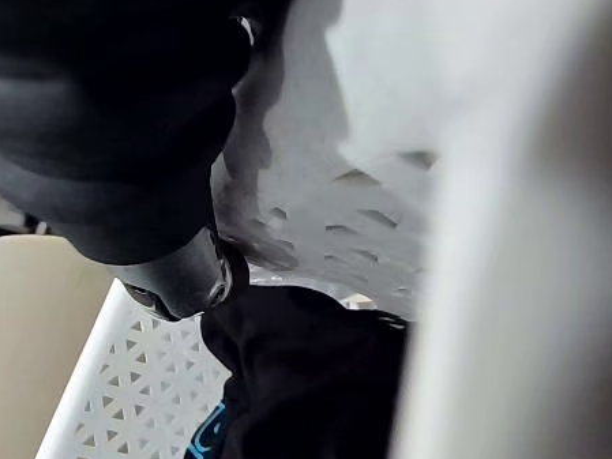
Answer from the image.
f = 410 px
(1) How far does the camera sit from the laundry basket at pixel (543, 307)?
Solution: 4.7 centimeters
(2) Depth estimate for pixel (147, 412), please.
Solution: 19.9 centimeters
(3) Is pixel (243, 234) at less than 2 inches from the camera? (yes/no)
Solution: no
